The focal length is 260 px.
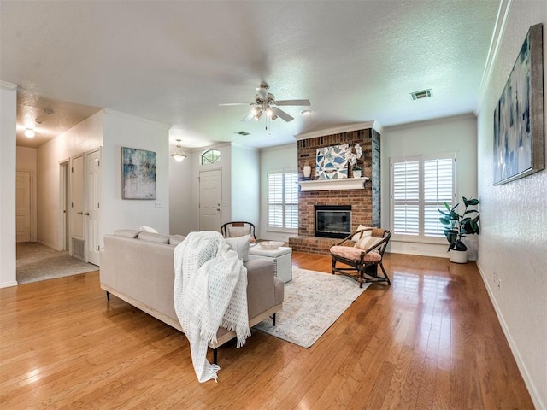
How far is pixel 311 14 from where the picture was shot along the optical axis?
2338 mm

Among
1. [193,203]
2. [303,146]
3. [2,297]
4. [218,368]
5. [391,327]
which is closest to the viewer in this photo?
[218,368]

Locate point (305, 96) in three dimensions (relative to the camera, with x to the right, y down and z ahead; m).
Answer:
(0.50, -1.70, 4.13)

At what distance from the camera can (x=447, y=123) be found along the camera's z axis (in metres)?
5.23

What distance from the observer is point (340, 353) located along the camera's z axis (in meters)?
2.02

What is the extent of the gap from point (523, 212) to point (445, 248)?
394 cm

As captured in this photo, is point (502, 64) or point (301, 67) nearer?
point (502, 64)

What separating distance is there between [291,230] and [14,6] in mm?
6309

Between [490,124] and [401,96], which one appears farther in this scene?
[401,96]

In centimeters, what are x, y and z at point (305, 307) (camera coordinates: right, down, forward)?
(35, 111, 286)

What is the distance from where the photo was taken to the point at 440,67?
325 centimetres

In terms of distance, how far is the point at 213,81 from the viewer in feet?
11.7

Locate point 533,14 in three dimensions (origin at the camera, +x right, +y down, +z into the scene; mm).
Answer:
(1581, -1155, 1597)

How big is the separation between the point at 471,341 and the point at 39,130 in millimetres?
8098

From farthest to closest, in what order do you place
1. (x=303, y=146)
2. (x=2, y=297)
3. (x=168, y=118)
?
(x=303, y=146)
(x=168, y=118)
(x=2, y=297)

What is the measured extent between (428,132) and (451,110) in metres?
0.67

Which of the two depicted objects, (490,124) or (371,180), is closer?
(490,124)

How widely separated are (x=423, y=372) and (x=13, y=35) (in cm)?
462

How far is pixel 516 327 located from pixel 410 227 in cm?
384

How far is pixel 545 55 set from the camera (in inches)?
54.2

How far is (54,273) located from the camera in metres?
4.20

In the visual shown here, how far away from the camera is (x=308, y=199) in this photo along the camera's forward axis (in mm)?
6480

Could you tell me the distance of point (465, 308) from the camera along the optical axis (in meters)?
2.84
